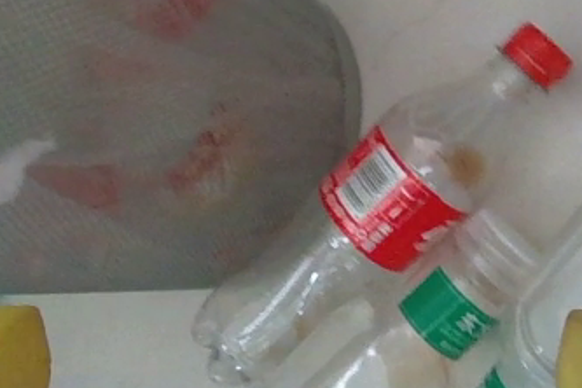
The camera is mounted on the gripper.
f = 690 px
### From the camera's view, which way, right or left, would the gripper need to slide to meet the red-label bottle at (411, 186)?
right

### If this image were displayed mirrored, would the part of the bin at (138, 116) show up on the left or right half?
right

